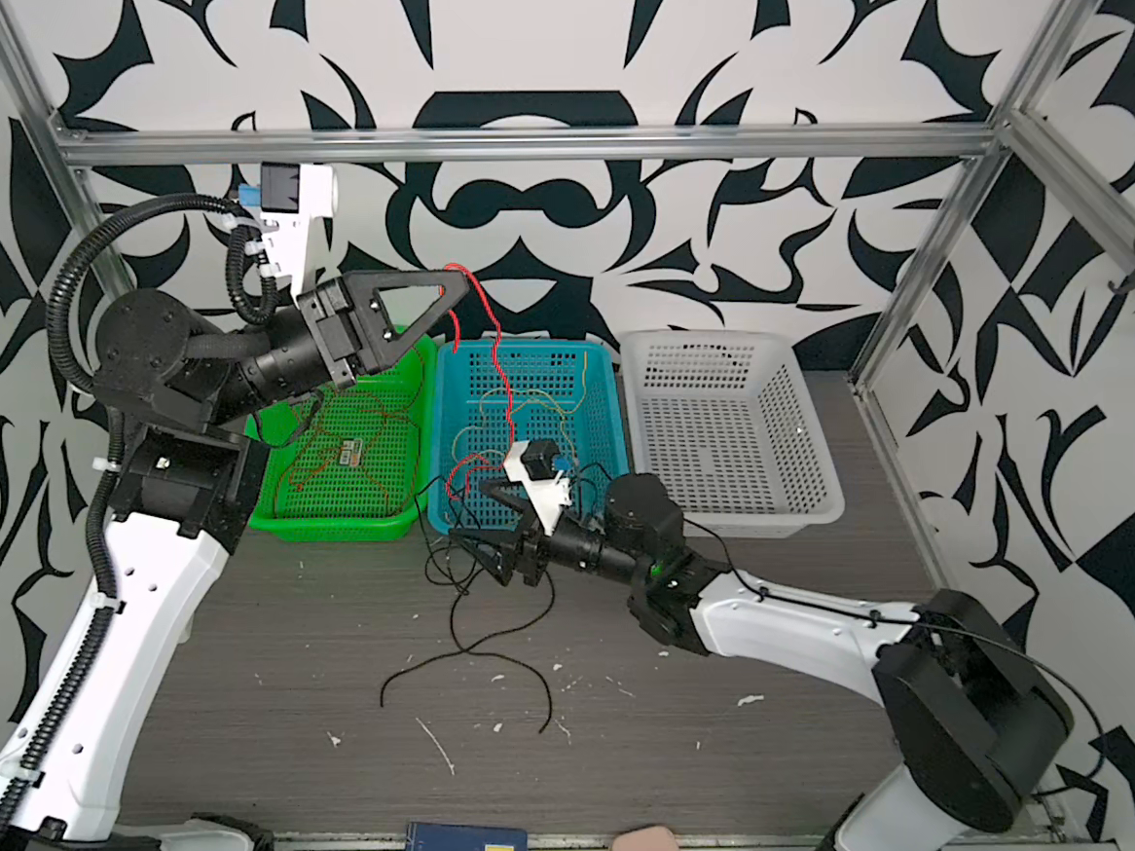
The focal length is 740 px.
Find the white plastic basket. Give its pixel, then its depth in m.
(728, 431), 1.163 m
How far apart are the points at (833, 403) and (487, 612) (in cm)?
71.7
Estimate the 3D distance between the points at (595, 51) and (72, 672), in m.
0.850
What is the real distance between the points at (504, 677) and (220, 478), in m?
0.542
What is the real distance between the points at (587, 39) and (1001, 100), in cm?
53.5
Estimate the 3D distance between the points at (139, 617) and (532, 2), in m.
0.781
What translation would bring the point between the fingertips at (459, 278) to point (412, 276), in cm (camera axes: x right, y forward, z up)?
-3.2, -1.0, 0.0
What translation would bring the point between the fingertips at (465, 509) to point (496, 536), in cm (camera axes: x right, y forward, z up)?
3.2, -6.9, -2.0
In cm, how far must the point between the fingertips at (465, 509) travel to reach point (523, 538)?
9.3
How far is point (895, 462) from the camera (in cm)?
120.0
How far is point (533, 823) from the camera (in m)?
0.808
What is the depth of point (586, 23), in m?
0.862
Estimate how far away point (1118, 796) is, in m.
0.783
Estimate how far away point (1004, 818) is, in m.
0.448
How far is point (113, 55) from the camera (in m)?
0.880
